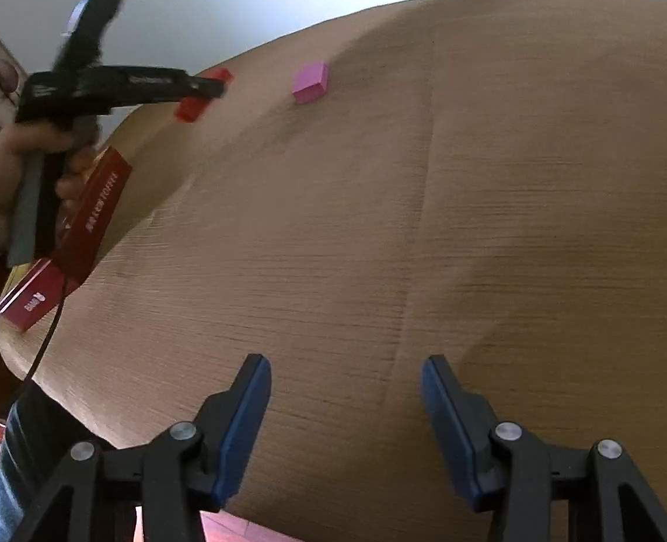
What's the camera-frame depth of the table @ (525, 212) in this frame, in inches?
Approximately 6.0 in.

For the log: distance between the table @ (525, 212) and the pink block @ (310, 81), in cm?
Approximately 24.7 cm.

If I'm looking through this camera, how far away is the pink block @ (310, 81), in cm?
Approximately 30.9 cm.

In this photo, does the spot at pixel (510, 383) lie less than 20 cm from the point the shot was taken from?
Yes.

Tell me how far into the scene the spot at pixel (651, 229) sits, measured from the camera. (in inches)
Approximately 4.6 in.

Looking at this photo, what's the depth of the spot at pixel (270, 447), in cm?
Approximately 15.0 cm.

